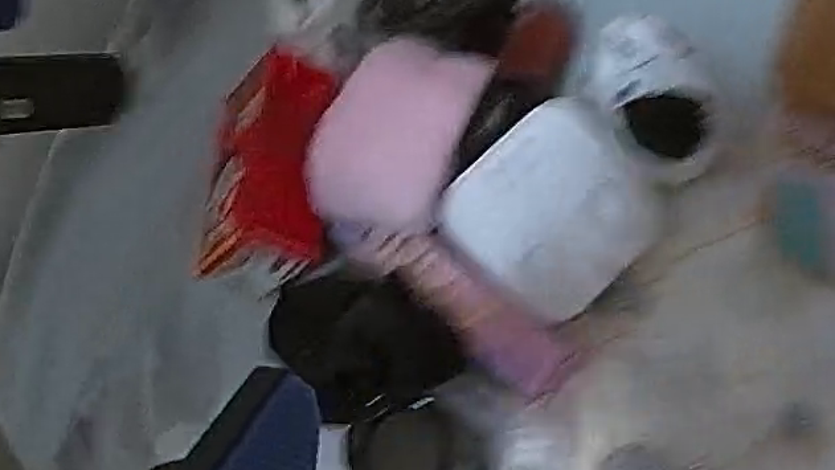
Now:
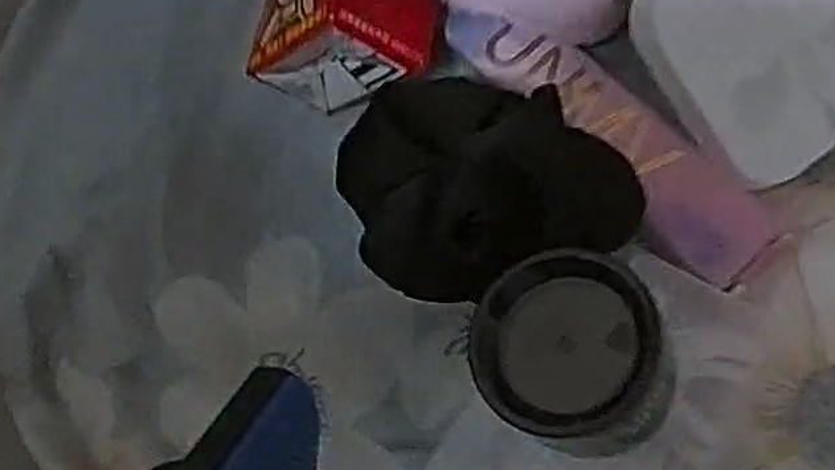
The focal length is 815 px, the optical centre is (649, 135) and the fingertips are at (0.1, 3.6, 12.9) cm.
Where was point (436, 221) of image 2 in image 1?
[325, 375]
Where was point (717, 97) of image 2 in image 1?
[510, 265]
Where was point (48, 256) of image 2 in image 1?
[71, 420]
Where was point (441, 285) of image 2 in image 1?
[336, 416]
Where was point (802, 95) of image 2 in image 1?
[574, 253]
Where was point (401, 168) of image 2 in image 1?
[301, 338]
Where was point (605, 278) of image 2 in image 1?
[423, 405]
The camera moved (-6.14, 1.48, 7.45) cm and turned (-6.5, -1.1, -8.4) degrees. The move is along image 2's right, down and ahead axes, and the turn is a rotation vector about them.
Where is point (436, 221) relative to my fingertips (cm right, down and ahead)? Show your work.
In image 1: (325, 375)
Lens distortion: too large to triangulate
Depth ≈ 18.4 cm
Right of the camera ≈ -5.0 cm
Down from the camera ≈ 2.0 cm
Offset = (right, down, depth) - fingertips = (-5.0, 2.0, 18.4) - (0.1, 3.6, 12.9) = (-5.1, -1.6, 5.5) cm
Is that point where the fingertips would close? no
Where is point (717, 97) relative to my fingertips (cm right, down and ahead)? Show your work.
In image 1: (510, 265)
Lens distortion: small
Without the rotation = (510, 265) rotated by (6.5, 1.1, 8.4) degrees = (517, 151)
Shift in x = 517 - 717 = -200 px
Pixels from centre = 517 - 649 = -132 px
Depth = (focal length * move right - pixels from centre * move ahead) / shift = (815 * (-6.14) - (-132) * 7.45) / (-200) = (-5004.1 - (-983.4)) / (-200) = -4020.7 / (-200) = 20.1 cm
Right of the camera = (x - centre x) * depth / focal length = (717 - 649) * 20.1 / 815 = 1.7 cm
Down from the camera = (y - centre y) * depth / focal length = (97 - 135) * 20.1 / 815 = -0.9 cm
Offset = (right, down, depth) - fingertips = (1.7, -0.9, 20.1) - (0.1, 3.6, 12.9) = (1.6, -4.5, 7.2) cm
Is that point where the fingertips would close? no
